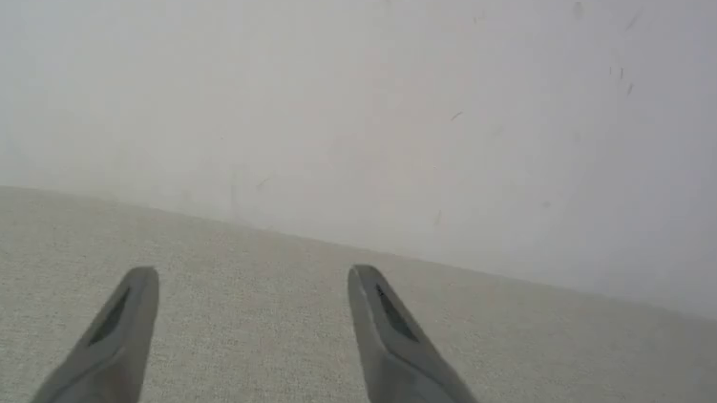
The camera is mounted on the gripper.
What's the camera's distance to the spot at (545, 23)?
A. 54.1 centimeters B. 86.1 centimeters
A. 54.1 centimeters
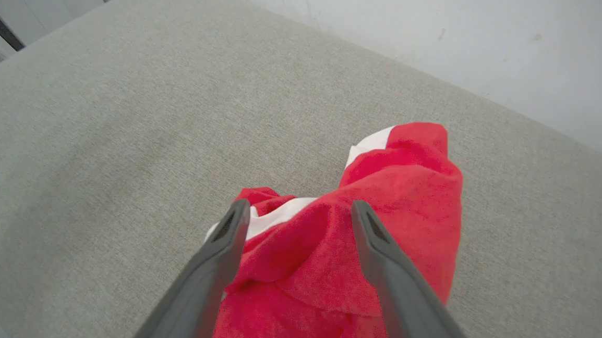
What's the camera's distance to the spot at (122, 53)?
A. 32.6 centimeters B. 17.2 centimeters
A. 32.6 centimeters
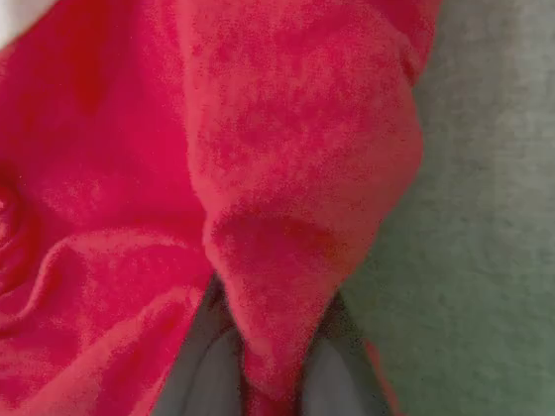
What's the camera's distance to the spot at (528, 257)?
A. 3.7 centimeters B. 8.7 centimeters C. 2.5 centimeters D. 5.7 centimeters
B. 8.7 centimeters
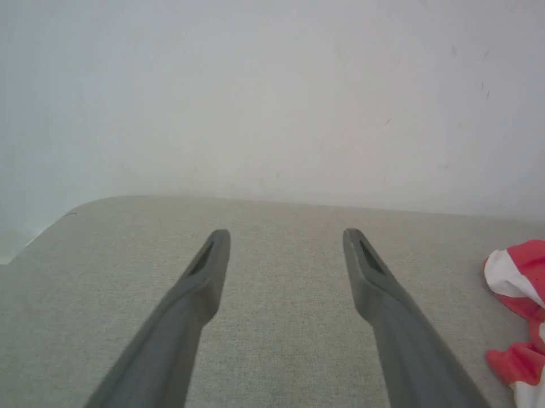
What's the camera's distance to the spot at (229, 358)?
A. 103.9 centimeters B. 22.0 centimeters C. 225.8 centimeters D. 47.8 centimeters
B. 22.0 centimeters
